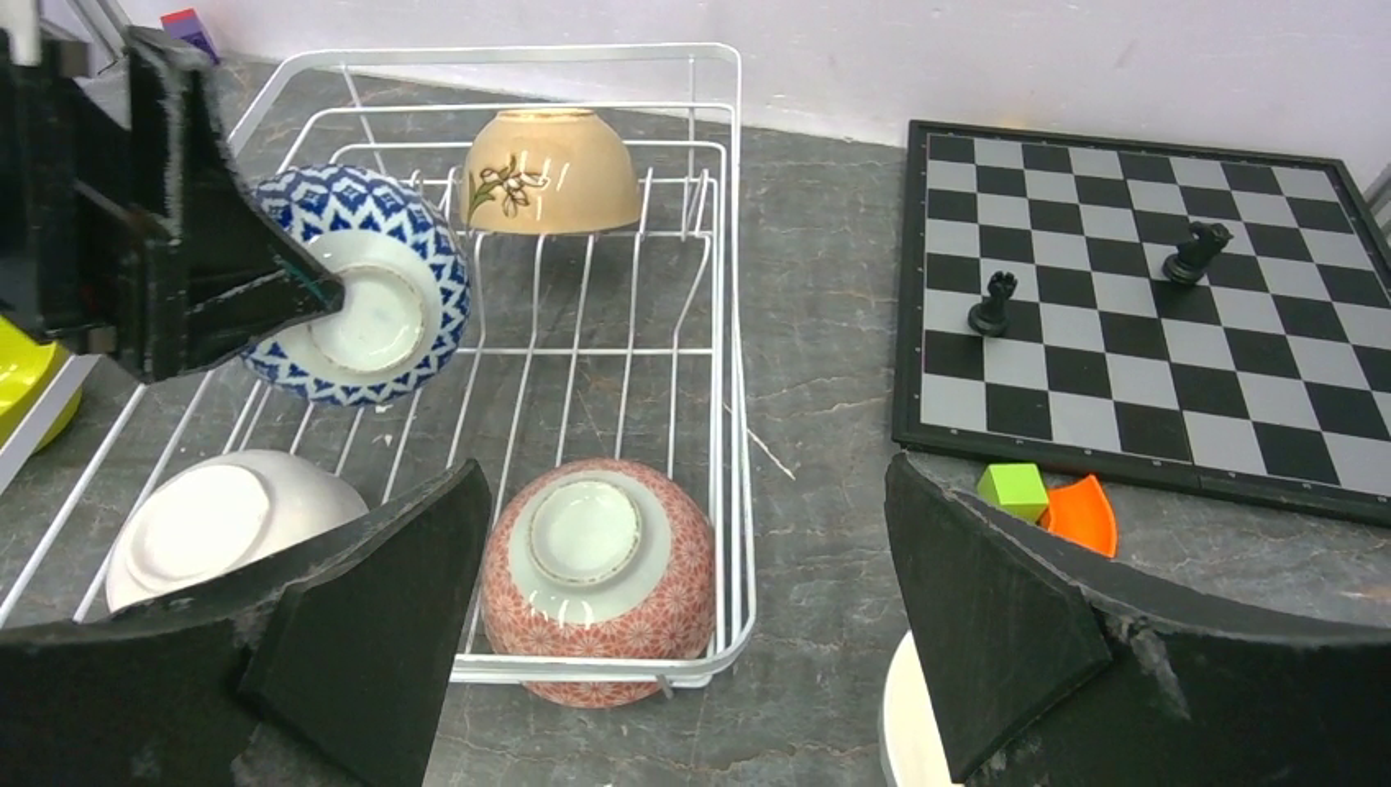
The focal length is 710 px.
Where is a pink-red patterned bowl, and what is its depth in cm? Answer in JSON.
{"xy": [601, 545], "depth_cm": 29.0}
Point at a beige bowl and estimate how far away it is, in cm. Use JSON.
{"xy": [553, 181], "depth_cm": 40.3}
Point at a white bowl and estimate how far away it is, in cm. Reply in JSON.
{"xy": [253, 500], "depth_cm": 30.7}
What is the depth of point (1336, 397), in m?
0.397
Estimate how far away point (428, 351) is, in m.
0.326
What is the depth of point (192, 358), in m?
0.227
